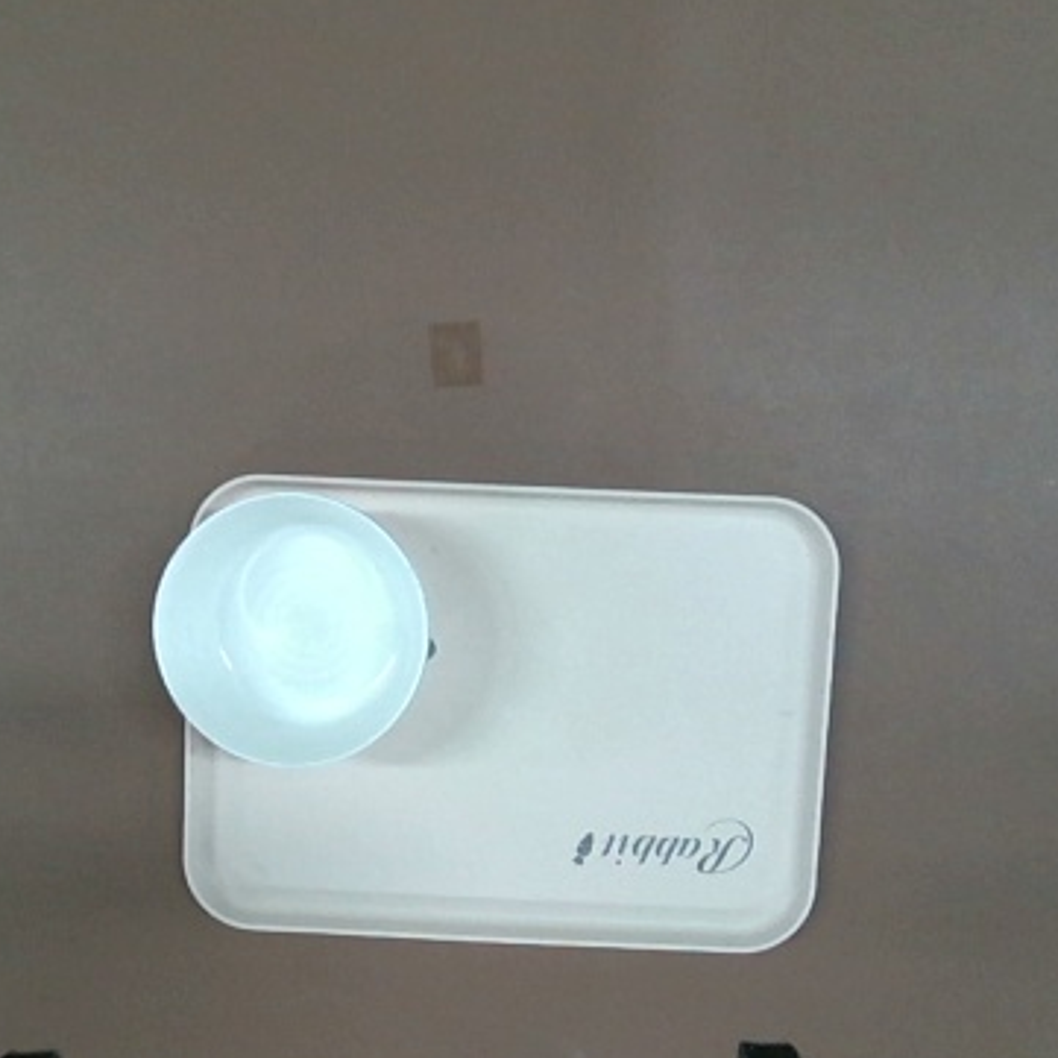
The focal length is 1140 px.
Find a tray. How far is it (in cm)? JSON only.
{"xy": [596, 775], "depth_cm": 55.1}
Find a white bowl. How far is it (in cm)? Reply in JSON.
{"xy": [288, 625], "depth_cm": 53.1}
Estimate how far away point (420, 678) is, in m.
0.547
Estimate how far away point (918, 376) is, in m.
0.532
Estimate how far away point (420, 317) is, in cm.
53.1
